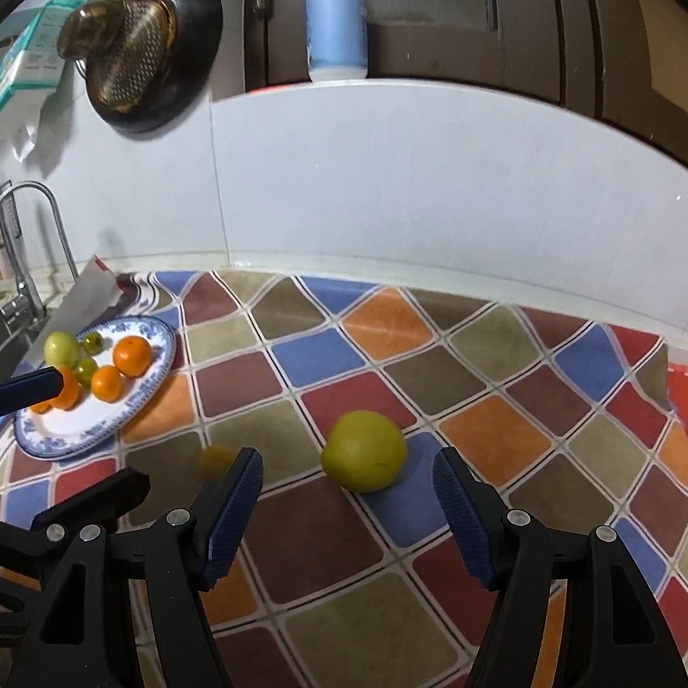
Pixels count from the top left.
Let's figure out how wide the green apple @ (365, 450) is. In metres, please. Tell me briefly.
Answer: Maybe 0.046 metres.
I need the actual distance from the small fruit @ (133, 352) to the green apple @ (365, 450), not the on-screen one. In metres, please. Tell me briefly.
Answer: About 0.236 metres.
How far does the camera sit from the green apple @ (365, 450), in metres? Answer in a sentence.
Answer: It's roughly 0.173 metres from the lens.
